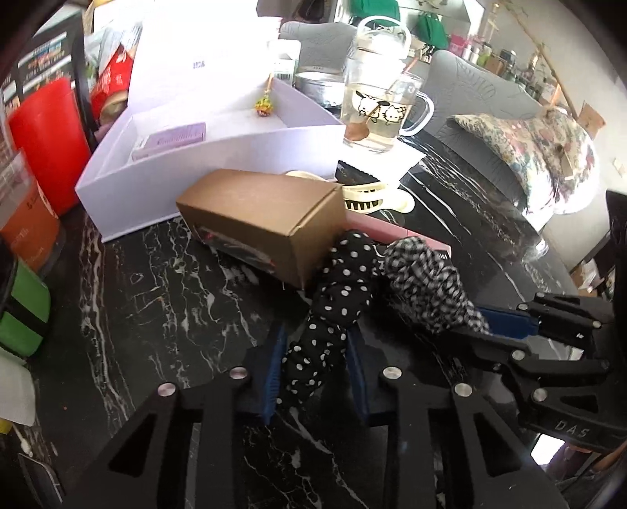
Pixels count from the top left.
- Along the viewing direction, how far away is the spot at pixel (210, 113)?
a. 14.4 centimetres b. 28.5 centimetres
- b.
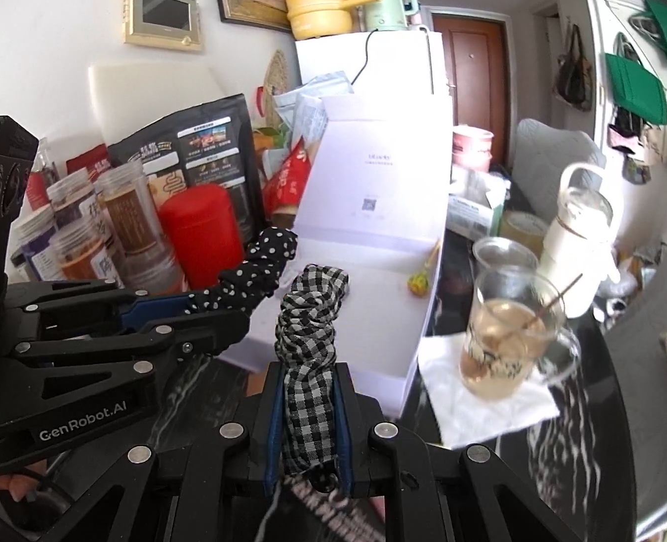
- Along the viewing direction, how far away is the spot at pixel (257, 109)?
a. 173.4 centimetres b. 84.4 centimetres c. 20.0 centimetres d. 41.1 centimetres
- b.
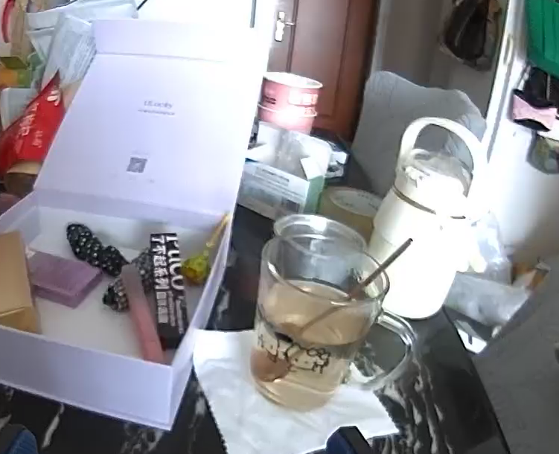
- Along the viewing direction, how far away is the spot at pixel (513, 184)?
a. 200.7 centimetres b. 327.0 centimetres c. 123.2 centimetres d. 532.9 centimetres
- a.
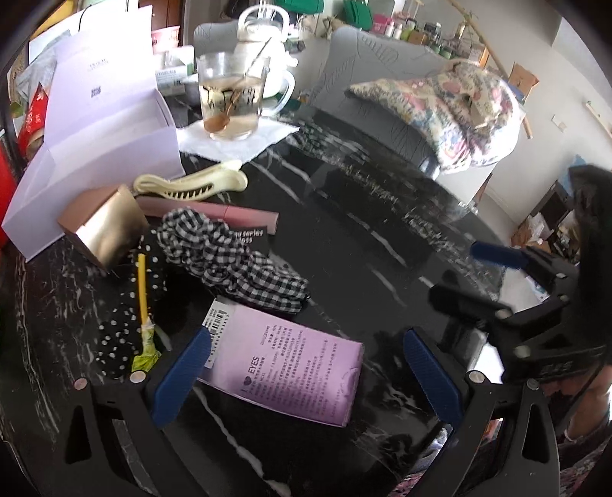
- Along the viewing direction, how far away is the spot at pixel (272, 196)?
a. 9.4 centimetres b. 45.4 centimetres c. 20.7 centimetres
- c.
